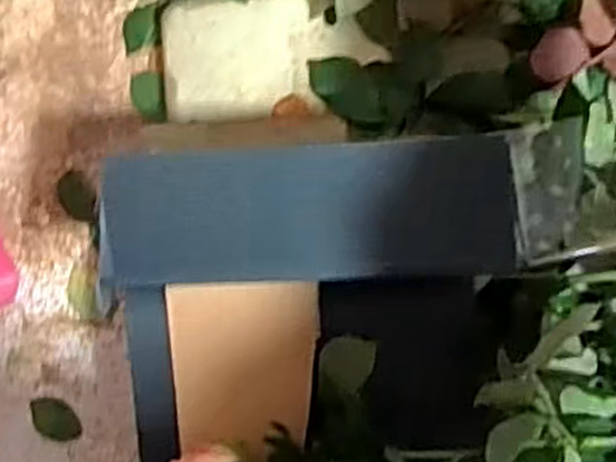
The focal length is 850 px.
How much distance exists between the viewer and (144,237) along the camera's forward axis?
0.435m

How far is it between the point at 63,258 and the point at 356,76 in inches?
9.44

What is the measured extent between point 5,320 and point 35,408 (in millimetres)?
68

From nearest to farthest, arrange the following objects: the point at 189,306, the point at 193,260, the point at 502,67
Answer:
the point at 193,260 < the point at 189,306 < the point at 502,67

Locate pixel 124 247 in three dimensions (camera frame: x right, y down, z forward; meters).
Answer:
(-0.095, 0.008, 0.432)

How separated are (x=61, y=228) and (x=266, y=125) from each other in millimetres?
163

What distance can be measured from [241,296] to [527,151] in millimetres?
209

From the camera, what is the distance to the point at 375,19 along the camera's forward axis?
0.570 m

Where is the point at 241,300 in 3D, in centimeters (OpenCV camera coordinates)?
(-4.2, 4.4, 53.1)

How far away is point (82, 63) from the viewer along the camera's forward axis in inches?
22.90

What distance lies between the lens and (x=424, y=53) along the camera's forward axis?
1.854ft

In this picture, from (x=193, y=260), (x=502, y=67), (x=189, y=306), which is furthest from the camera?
(x=502, y=67)

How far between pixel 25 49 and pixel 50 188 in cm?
9.8

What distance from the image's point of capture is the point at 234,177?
17.73 inches

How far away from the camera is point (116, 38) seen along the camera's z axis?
0.584 metres

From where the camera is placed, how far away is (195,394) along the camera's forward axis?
20.36 inches

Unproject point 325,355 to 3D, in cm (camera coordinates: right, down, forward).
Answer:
(0.9, 7.2, 49.8)

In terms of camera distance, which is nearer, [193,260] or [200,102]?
[193,260]

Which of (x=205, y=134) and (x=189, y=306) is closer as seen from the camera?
(x=189, y=306)

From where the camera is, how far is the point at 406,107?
0.560 m

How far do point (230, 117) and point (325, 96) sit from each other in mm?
64

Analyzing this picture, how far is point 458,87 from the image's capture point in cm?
55.2

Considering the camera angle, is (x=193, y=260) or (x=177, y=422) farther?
(x=177, y=422)
